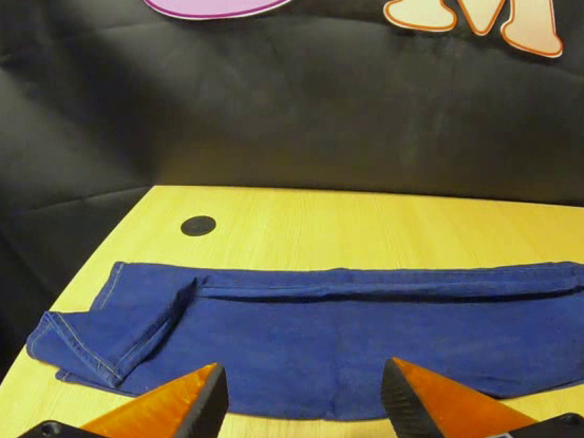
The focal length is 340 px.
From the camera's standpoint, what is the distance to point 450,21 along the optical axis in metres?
0.341

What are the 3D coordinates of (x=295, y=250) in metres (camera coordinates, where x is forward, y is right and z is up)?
(0.418, 0.004, -0.045)

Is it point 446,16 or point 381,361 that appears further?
point 446,16

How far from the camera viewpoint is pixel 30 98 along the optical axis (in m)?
0.431

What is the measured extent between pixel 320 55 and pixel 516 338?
1.469 feet

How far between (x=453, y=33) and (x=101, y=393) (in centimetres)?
61.7

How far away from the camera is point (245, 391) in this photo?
24.0 cm

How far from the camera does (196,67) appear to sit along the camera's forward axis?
42.1cm

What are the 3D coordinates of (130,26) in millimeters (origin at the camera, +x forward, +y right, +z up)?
(379, -238, 322)

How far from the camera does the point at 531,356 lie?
0.242m

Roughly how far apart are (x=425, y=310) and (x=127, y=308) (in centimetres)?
31.1

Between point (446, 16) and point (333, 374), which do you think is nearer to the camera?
point (333, 374)

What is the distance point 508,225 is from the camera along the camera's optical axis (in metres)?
0.459

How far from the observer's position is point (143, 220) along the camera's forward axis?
483 mm

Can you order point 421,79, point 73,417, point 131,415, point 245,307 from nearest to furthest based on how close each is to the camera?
point 131,415
point 73,417
point 245,307
point 421,79

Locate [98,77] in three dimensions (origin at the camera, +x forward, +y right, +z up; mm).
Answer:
(428, -306, 257)

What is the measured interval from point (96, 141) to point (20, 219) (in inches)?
11.22

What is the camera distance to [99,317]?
0.298m

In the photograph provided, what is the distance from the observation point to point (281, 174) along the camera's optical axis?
1.761ft

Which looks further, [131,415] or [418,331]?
[418,331]

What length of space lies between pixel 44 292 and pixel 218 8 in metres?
0.775

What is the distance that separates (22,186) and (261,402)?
63.3 cm

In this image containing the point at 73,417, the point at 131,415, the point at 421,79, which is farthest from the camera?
the point at 421,79
